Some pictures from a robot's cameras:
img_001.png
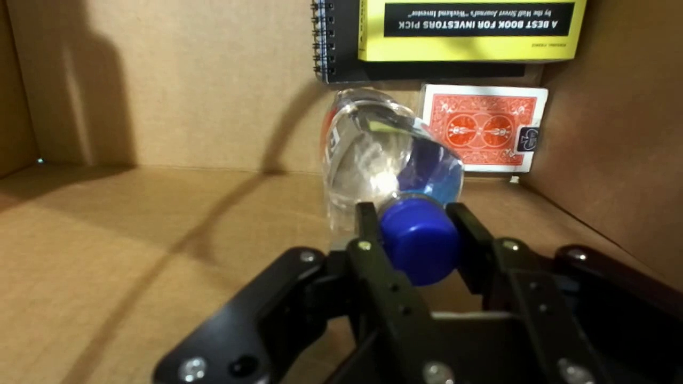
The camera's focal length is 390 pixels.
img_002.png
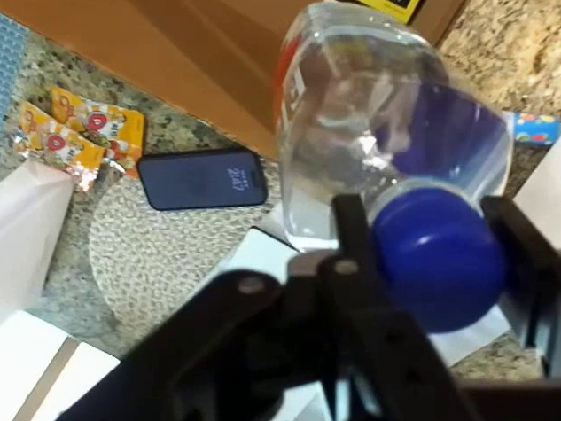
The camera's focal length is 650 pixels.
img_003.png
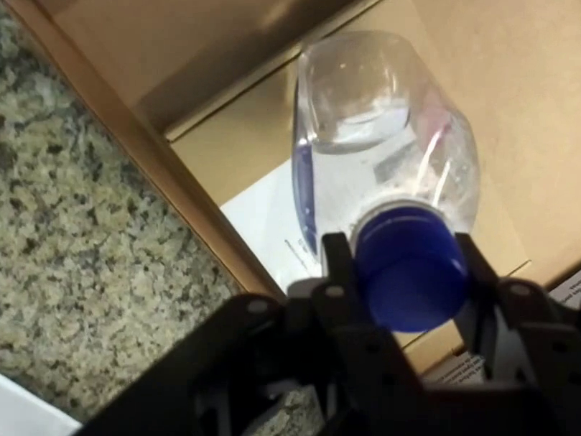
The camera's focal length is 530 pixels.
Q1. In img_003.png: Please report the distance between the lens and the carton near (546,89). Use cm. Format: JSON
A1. {"answer_cm": 36.6}

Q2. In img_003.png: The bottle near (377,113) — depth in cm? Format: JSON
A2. {"answer_cm": 19.5}

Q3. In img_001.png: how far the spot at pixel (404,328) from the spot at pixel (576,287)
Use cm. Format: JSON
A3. {"answer_cm": 6.5}

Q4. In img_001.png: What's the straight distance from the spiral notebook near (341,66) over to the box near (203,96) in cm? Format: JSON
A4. {"answer_cm": 10.0}

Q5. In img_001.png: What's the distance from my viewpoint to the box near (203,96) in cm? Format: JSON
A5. {"answer_cm": 27.7}

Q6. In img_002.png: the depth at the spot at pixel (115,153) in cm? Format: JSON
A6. {"answer_cm": 76.4}

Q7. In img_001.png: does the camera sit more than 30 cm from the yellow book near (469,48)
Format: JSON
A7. {"answer": false}

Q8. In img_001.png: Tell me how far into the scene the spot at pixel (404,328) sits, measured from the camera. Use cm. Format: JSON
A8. {"answer_cm": 8.2}

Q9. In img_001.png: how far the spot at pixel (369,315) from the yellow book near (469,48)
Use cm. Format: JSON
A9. {"answer_cm": 21.1}

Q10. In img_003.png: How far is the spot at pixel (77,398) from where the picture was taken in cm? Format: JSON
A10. {"answer_cm": 37.8}

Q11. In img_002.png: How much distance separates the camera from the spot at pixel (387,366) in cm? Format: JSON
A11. {"answer_cm": 9.3}

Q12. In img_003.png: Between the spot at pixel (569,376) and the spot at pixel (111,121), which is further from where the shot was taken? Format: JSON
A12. {"answer": "spot at pixel (111,121)"}

